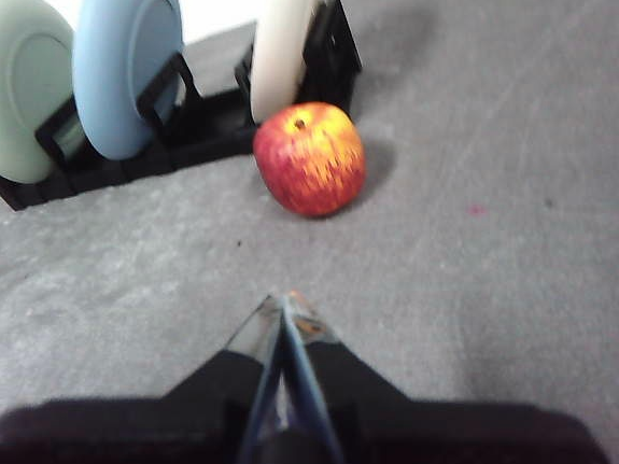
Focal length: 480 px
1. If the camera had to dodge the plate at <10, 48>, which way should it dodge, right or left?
right
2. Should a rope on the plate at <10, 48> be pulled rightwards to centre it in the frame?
yes
